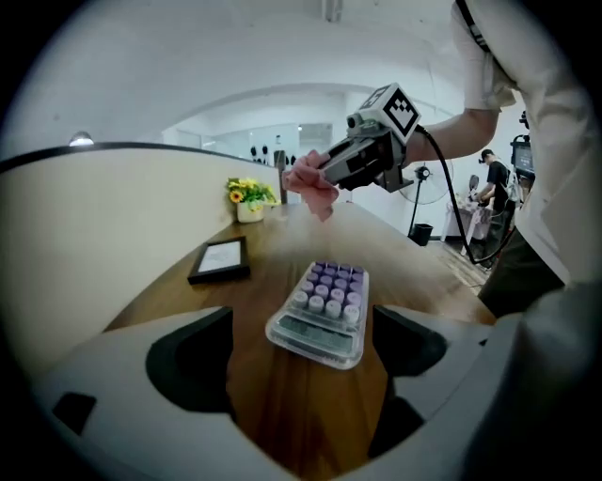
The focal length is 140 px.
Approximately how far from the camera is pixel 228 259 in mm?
274

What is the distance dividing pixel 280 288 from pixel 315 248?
0.151 metres

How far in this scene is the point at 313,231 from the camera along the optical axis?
448 mm

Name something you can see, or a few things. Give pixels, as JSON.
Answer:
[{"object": "calculator", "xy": [324, 300]}]

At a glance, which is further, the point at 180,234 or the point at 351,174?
the point at 180,234

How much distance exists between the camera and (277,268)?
0.883 feet

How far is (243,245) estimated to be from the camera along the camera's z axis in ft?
1.078

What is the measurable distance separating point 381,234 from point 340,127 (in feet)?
12.290

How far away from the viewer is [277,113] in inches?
110.62

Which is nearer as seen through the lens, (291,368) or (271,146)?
(291,368)

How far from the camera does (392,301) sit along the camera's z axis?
0.183 metres

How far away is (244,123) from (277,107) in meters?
0.983

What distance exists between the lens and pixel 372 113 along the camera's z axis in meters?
0.143

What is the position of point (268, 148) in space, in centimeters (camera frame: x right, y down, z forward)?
(-91.1, -233.1, 328.6)

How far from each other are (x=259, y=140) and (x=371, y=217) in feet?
12.760

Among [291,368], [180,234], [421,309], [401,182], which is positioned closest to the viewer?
[291,368]

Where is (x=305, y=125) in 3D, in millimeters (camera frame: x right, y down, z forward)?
(51, -2992, 3171)

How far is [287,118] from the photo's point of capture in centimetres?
290.7
